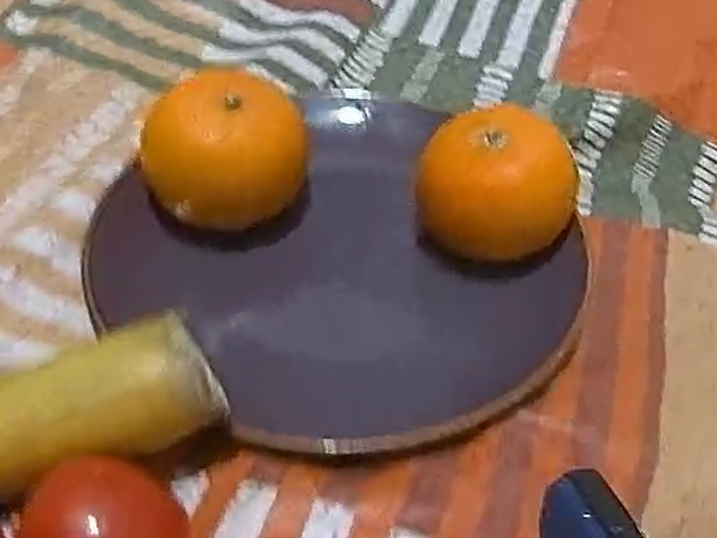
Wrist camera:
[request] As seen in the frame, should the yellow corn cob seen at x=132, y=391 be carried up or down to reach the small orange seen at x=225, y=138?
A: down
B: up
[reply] B
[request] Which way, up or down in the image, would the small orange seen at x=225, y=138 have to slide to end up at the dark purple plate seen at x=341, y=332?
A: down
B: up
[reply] A
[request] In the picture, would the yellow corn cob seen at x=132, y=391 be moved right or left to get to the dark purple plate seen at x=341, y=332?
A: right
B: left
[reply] A
